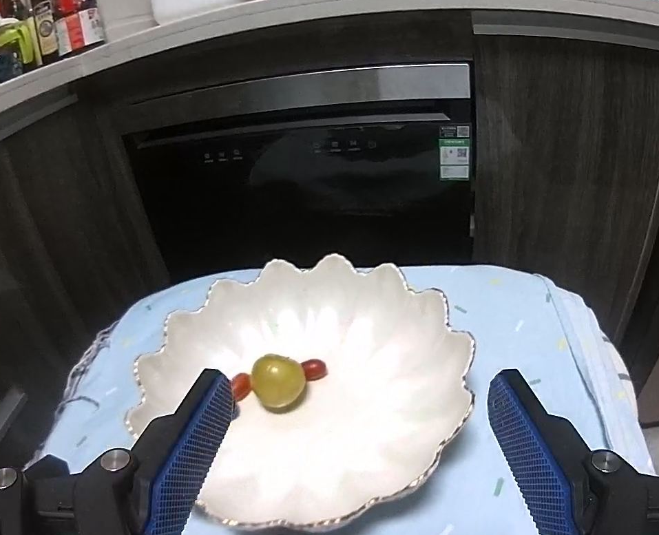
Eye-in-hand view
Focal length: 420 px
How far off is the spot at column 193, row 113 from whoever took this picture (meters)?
The depth of the spot at column 193, row 113 is 0.603 meters.
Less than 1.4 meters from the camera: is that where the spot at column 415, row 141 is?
yes
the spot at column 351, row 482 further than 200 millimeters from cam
yes
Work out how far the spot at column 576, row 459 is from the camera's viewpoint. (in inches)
In this image, the depth of the spot at column 576, row 459 is roughly 2.8 inches.
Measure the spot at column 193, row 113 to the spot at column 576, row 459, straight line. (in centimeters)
Straight-line distance, the spot at column 193, row 113 to the spot at column 576, row 459: 65.6 centimeters.
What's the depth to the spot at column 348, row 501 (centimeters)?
The spot at column 348, row 501 sits 26.0 centimeters from the camera.
